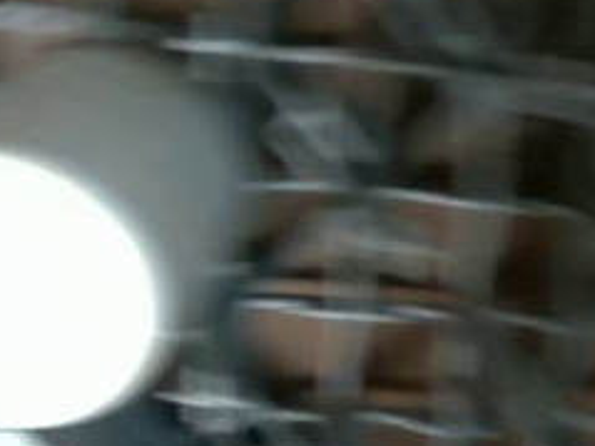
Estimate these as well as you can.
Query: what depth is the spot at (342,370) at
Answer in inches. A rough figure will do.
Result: 10 in
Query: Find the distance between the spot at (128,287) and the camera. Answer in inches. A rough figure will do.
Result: 6 in
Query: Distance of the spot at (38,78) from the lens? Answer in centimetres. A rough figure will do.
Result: 21 cm
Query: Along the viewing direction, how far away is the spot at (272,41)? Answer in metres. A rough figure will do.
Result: 0.24 m
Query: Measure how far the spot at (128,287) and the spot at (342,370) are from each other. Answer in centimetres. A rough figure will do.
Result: 12 cm
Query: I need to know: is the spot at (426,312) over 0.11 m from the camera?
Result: yep
